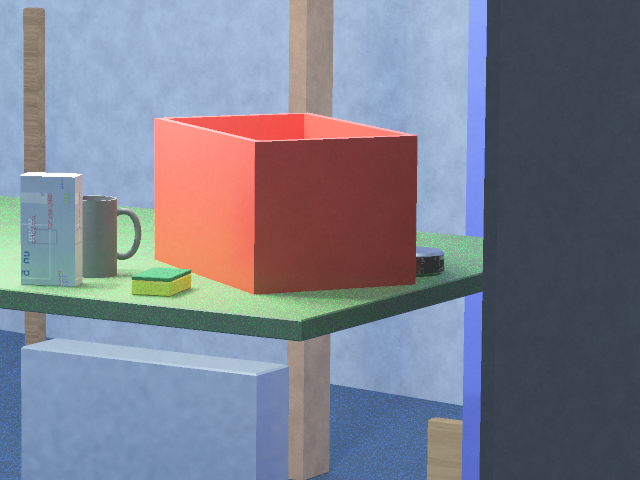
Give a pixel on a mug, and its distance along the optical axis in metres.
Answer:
[104, 236], 4.341 metres

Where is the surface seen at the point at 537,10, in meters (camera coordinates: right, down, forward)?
(0.286, -0.302, 3.853)

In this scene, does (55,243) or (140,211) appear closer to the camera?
(55,243)

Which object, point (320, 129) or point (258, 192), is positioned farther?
point (320, 129)

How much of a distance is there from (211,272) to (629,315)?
2.050 feet

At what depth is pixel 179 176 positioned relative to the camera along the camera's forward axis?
4.432 meters

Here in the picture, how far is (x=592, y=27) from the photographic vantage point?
400.2cm

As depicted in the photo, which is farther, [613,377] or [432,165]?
[432,165]

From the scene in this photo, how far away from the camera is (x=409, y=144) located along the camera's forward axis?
168.35 inches

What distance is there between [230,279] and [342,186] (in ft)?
0.704

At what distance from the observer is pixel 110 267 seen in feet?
14.285

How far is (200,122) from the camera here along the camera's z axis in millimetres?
4531

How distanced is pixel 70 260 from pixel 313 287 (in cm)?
35.5

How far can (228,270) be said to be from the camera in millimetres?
4279

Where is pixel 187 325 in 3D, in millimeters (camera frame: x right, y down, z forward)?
(-184, 119, 4079)

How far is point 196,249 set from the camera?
4.385 m

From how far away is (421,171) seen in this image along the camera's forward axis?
25.643 ft

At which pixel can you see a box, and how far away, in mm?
(51,229), 4253 mm

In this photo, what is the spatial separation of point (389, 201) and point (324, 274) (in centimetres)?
14.5
